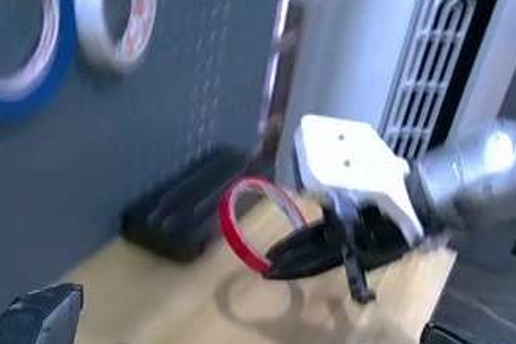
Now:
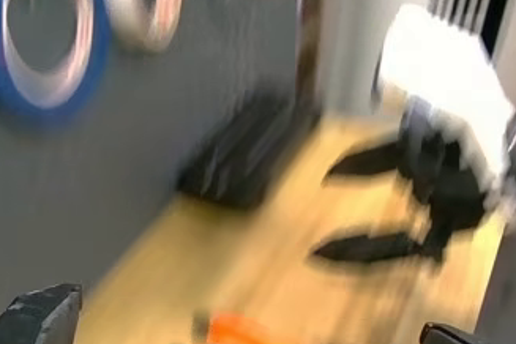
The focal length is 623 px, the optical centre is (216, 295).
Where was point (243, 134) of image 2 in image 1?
[194, 187]
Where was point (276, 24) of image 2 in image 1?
[240, 92]
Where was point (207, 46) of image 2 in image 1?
[169, 92]
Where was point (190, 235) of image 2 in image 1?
[125, 274]
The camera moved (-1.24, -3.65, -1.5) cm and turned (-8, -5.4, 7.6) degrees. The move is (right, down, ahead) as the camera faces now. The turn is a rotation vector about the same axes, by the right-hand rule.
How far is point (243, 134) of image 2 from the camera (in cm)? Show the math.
Same point in image 1: (194, 187)
Lens distortion: small
Corrected for the turn = (194, 187) rotated by (8, 5.4, -7.6) degrees = (232, 95)
Parallax in y = 95 − 134 = -39 px
Pixels from centre = 95 − 295 = -200 px
Depth = (focal length × move down − pixels from centre × move ahead) / parallax = (623 × (-3.65) − (-200) × (-1.5)) / (-39) = (-2273.95 − 300) / (-39) = -2573.95 / (-39) = 66.0 cm
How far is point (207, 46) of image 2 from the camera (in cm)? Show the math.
Same point in image 1: (169, 92)
Lens distortion: small
Corrected for the turn = (169, 92) rotated by (8, 5.4, -7.6) degrees = (193, -3)
Parallax in y = -3 − 46 = -49 px
Pixels from centre = -3 − 295 = -298 px
Depth = (focal length × move down − pixels from centre × move ahead) / parallax = (623 × (-3.65) − (-298) × (-1.5)) / (-49) = (-2273.95 − 447) / (-49) = -2720.95 / (-49) = 55.5 cm
